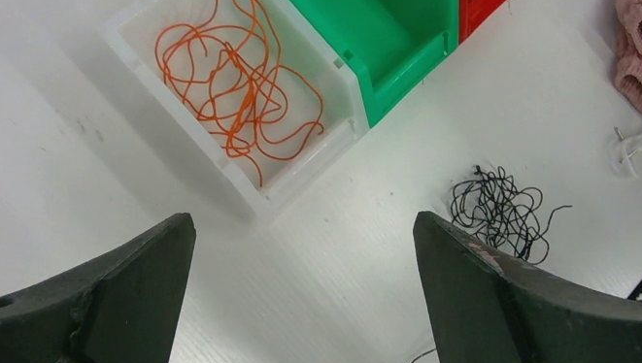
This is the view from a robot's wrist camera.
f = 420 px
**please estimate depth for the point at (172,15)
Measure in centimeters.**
31.4

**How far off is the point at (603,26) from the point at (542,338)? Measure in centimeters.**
52.9

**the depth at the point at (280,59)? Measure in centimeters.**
36.5

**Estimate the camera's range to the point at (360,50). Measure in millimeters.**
397

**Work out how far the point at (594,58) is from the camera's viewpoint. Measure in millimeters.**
464

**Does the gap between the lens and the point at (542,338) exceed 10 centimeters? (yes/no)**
no

